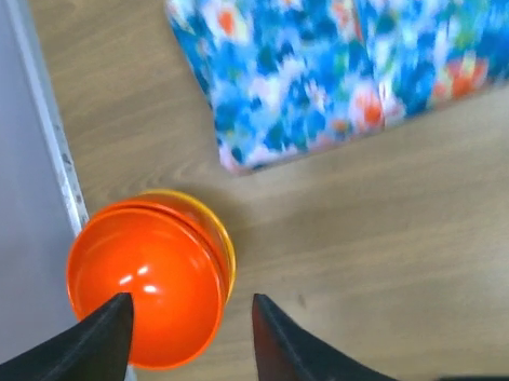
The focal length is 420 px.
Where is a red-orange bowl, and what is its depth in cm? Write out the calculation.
Position in the image: (139, 253)
Opposite edges: (83, 229), (212, 339)
Size in the image = sqrt((212 - 83)^2 + (339 - 229)^2) = 170 px
True size: about 11.1 cm
Distance from the camera = focal length * true size / size in the image = 420 * 11.1 / 170 = 27.4 cm
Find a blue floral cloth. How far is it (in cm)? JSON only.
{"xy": [306, 67], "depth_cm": 28.6}
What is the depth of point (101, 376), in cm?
10.3
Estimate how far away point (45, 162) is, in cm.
41.3
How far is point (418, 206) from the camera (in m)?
0.32
